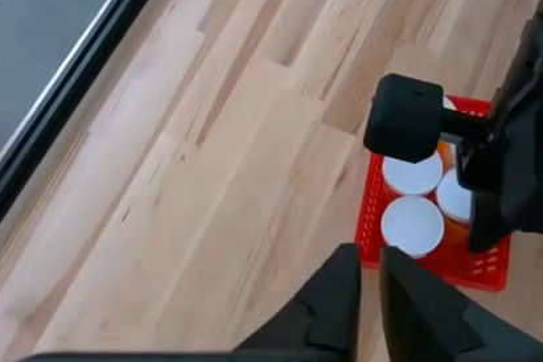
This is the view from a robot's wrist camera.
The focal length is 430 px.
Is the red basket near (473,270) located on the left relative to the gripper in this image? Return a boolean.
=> False
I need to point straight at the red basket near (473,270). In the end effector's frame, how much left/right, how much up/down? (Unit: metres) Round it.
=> Right 0.09 m, then down 0.10 m
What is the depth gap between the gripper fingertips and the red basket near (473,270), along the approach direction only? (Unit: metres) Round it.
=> 0.18 m
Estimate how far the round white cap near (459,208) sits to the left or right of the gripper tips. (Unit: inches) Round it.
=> Right 3 in
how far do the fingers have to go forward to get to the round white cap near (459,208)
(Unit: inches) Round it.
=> 8 in
